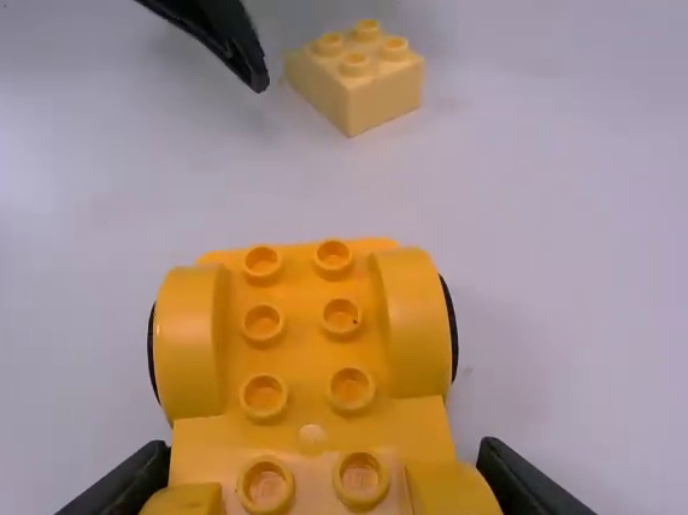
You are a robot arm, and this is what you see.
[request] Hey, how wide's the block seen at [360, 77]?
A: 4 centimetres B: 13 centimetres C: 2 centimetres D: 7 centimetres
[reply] A
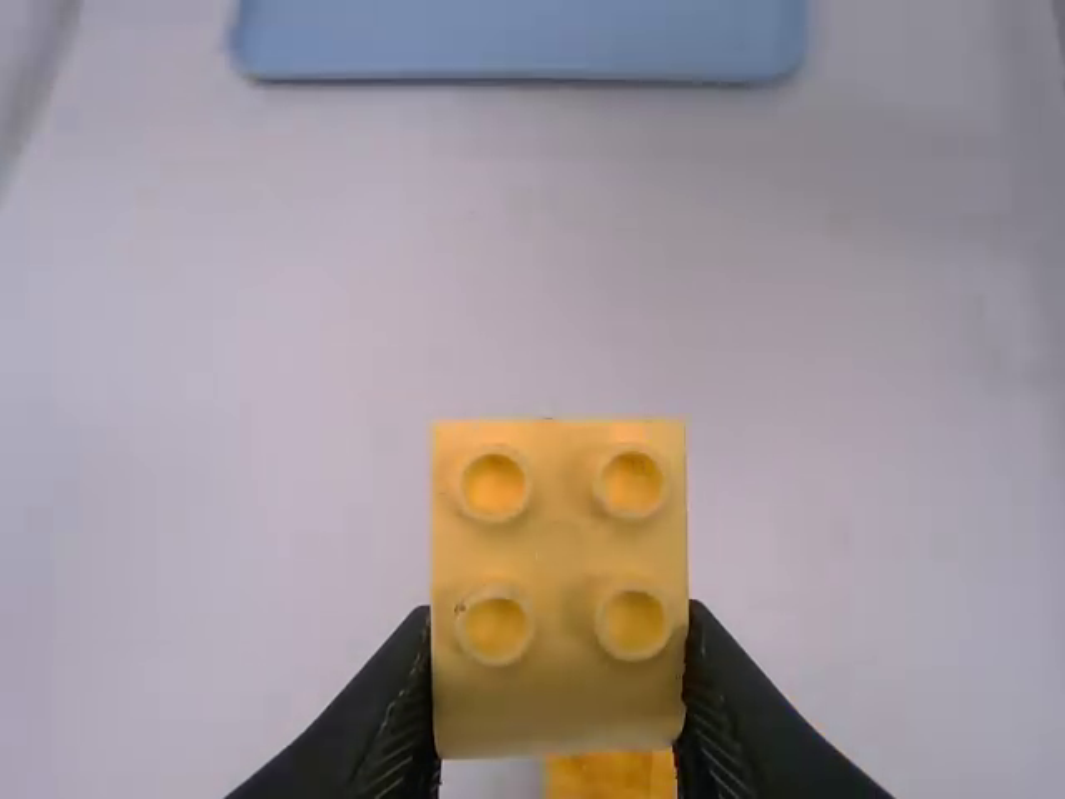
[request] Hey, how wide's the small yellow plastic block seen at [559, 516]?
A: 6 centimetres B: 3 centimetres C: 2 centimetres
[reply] B
